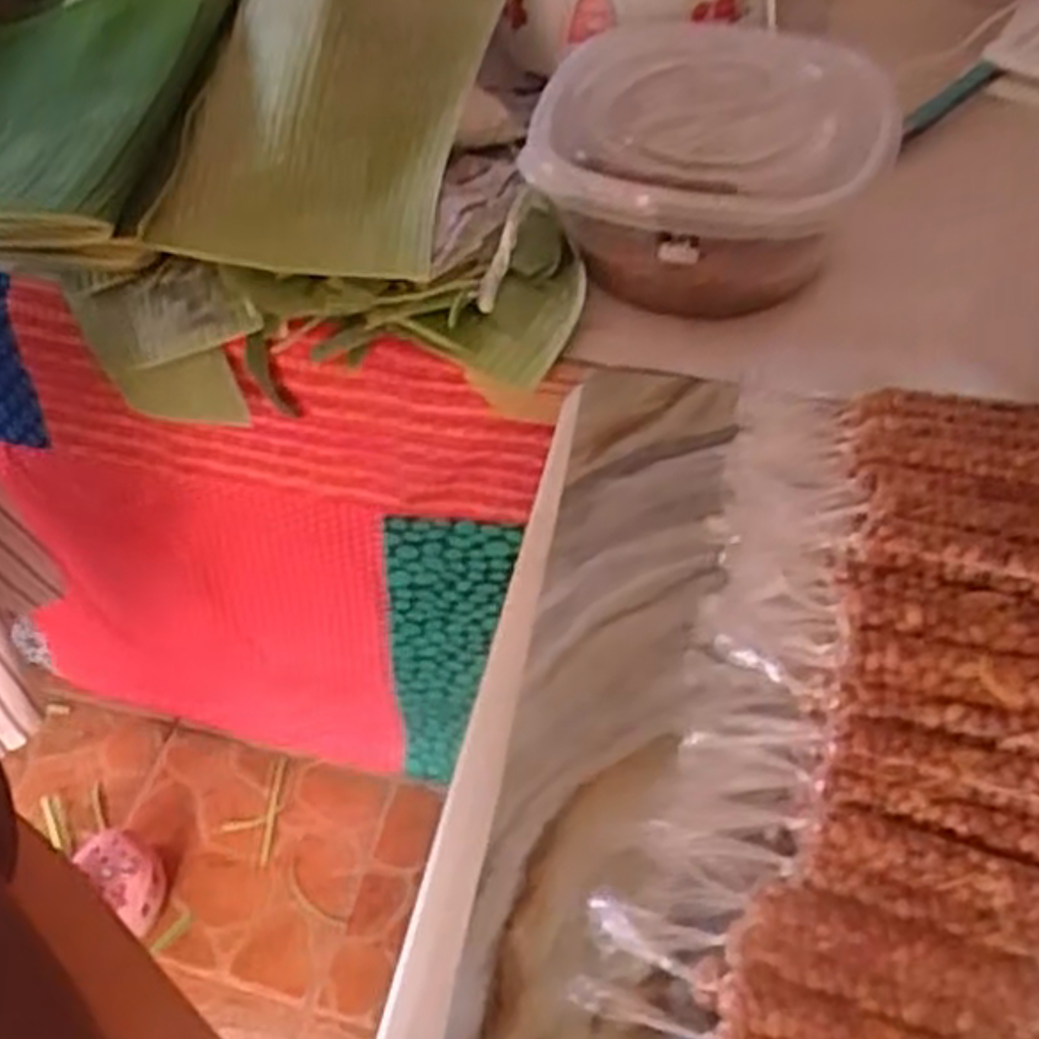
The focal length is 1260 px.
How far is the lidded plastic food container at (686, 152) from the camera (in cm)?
99.0
